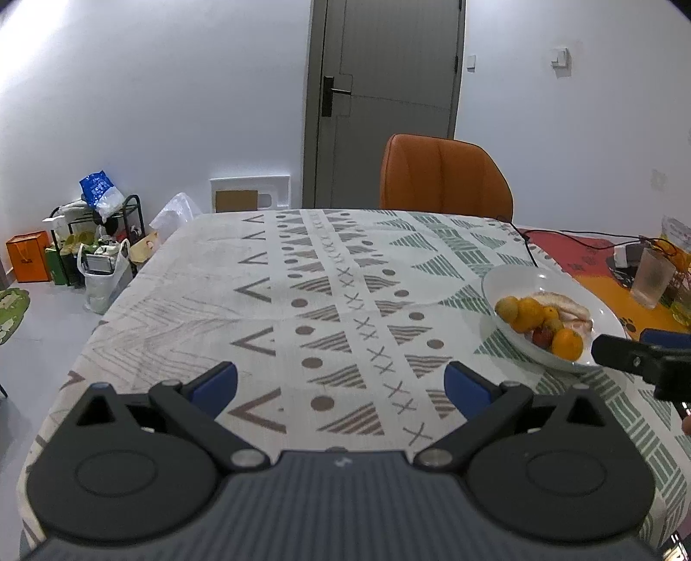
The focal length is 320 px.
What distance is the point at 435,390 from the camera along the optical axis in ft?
0.835

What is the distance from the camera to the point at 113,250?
1.323 m

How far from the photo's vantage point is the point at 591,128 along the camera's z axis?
0.753m

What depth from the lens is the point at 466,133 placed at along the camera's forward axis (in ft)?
5.163

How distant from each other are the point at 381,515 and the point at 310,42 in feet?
6.064

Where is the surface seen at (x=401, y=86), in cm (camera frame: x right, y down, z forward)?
(32.9, -112.3, 151.5)

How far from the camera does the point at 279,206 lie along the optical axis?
1743 millimetres

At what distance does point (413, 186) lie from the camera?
33.52 inches

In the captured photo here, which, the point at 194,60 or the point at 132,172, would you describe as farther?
the point at 132,172

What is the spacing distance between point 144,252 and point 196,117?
786 mm

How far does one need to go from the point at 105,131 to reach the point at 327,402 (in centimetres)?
199.5

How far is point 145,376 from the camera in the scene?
23.6cm

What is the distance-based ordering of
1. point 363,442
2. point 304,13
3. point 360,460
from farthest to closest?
point 304,13 > point 363,442 > point 360,460

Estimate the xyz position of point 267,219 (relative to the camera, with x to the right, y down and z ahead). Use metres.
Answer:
(-0.136, -0.124, 0.566)

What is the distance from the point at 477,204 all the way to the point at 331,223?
600mm

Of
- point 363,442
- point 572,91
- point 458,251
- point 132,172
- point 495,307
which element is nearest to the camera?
point 363,442

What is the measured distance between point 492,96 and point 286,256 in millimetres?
1496

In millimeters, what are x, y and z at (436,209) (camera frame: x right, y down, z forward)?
(281, -235, 919)

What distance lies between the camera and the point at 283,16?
120.7 centimetres

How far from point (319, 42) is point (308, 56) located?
9.9 centimetres

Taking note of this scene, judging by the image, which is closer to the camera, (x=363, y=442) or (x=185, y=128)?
(x=363, y=442)

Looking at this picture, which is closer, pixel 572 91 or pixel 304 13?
pixel 572 91

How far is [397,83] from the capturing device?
150.3cm
